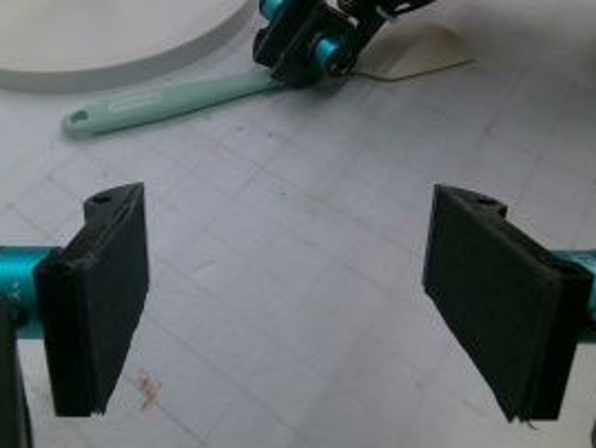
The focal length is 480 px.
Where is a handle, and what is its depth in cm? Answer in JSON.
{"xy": [138, 109], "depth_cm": 22.1}
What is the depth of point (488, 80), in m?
0.24
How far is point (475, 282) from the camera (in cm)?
8.9
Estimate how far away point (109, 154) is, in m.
0.21
